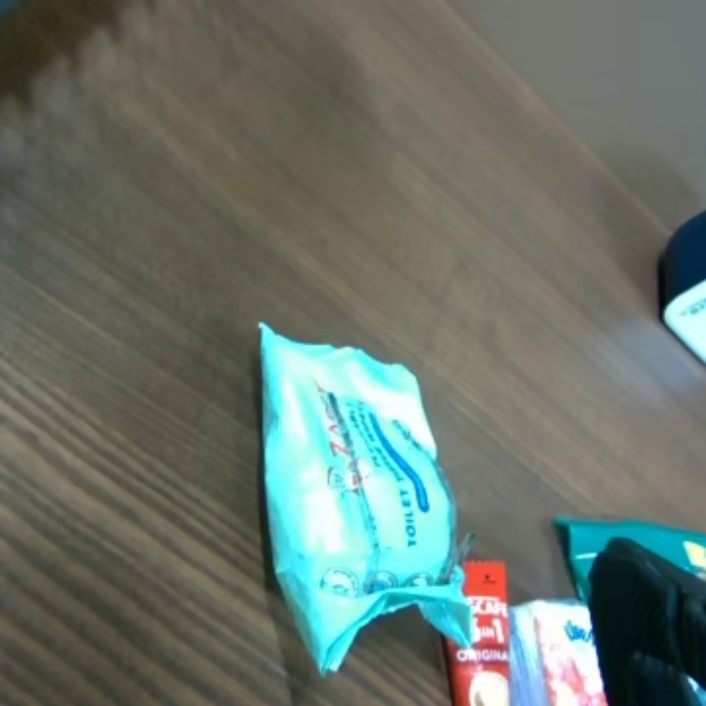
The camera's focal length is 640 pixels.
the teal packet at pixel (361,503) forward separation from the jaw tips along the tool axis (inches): 3.7
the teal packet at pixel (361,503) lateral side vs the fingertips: right
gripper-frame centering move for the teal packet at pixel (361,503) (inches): 1.3 to the right, 2.5 down
